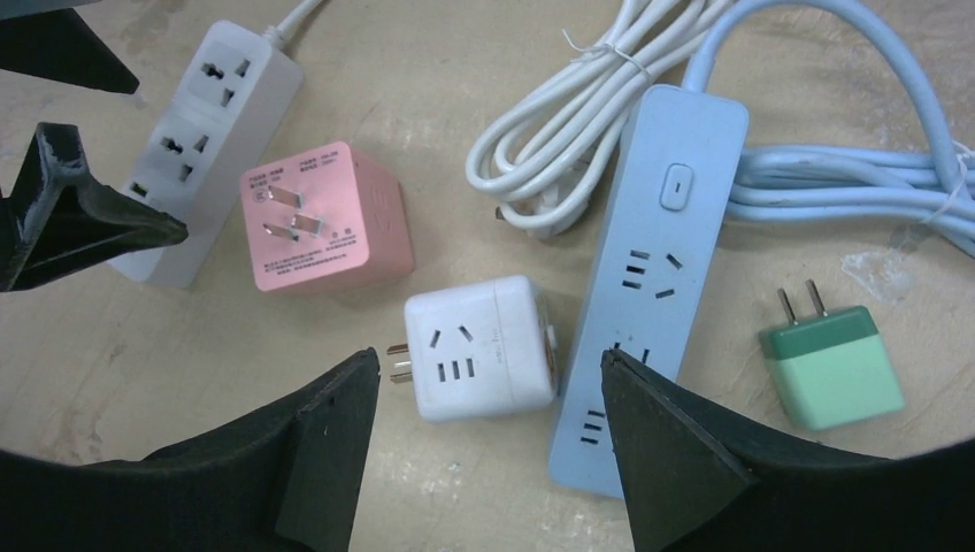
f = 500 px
In which direction, left or right, would the pink adapter travel across the frame if it were brought toward the middle?
Right.

Suppose a toss meant for the pink adapter hit the green plug instead. Did it go wide to the right or left of the target, as seen by the camera?
Right.

To separate the green plug from the gripper, is it good advice to move the green plug toward the camera image's left?
No.

